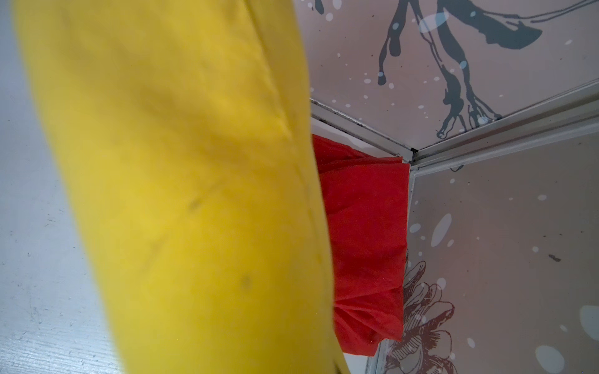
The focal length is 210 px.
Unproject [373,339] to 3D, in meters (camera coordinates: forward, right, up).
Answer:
(0.345, 0.124, -0.240)

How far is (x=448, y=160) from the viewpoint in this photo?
42.4 centimetres

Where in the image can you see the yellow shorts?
(194, 194)

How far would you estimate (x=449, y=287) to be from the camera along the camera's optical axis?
1.155ft

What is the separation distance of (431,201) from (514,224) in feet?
0.508

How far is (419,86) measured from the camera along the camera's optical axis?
33.2 centimetres

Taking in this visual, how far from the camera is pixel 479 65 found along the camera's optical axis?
10.76 inches

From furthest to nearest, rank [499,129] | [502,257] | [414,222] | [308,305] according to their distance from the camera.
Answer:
[414,222], [499,129], [502,257], [308,305]

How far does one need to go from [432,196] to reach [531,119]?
0.636 feet

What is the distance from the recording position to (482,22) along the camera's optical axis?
0.761ft

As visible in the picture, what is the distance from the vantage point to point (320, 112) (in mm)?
425

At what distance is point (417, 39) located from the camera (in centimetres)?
27.1

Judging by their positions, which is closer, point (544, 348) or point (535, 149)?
point (544, 348)

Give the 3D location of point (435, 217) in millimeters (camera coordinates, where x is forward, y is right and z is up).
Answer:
(424, 277, -63)

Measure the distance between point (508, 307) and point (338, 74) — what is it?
395 millimetres

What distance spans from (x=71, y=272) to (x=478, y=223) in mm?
597

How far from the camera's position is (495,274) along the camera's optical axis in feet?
0.970

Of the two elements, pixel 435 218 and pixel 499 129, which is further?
pixel 435 218
